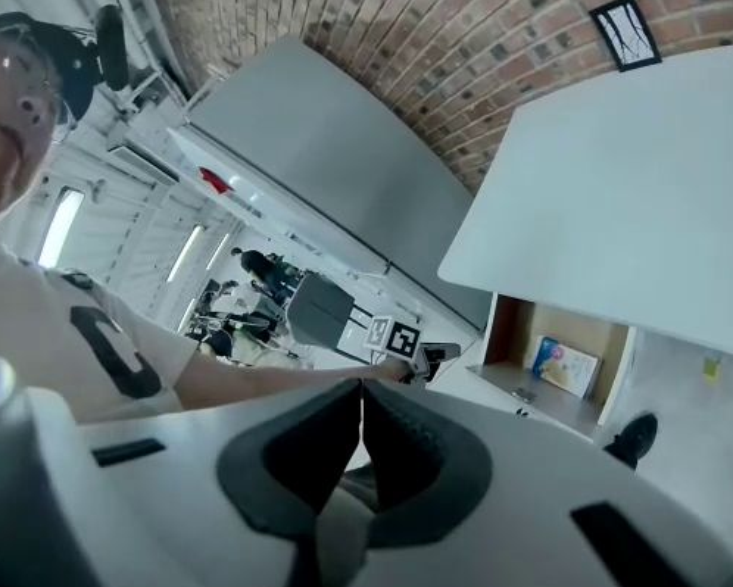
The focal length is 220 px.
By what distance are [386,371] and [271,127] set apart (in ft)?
2.440

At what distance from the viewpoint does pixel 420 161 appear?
2.533 feet

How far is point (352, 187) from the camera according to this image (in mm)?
689

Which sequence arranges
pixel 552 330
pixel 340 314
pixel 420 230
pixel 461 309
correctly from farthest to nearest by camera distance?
pixel 340 314 > pixel 461 309 > pixel 420 230 > pixel 552 330

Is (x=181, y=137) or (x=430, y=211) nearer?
(x=181, y=137)

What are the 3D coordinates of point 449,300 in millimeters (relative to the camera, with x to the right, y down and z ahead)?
(363, 35, 943)

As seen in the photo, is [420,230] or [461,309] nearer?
[420,230]

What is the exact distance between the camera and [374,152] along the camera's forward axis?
694 mm

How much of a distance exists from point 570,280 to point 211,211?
473.0 cm

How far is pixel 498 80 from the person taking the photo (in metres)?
0.422

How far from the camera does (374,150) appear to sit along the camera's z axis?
69.3cm

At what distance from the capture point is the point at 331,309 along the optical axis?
55.94 inches

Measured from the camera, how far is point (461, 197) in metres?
0.884

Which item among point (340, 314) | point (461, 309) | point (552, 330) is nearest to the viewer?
point (552, 330)

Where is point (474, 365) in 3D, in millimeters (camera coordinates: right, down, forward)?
(260, 178, 503)

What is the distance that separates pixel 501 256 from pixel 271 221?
108.8 centimetres

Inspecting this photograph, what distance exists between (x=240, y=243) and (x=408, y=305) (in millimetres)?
3640

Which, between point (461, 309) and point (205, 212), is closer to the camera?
point (461, 309)

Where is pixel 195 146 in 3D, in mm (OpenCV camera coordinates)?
(-509, -421, 475)

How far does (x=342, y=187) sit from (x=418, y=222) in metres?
0.323

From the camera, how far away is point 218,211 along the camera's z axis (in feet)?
11.534

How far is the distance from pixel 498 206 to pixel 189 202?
443.1 cm

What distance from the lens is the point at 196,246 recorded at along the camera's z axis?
3.476 m
